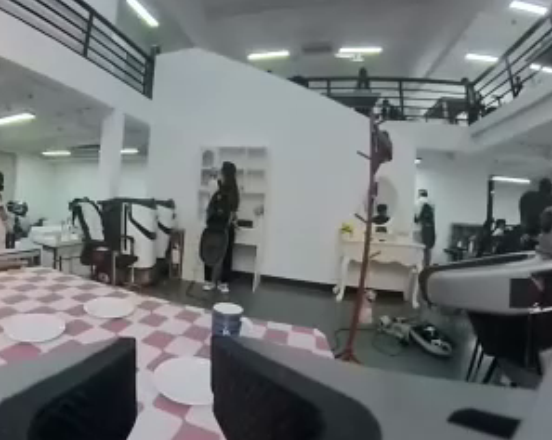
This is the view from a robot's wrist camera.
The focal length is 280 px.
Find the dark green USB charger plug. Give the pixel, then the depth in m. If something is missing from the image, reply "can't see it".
can't see it
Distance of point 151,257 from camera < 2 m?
no
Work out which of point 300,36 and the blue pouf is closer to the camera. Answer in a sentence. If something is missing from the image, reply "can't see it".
can't see it
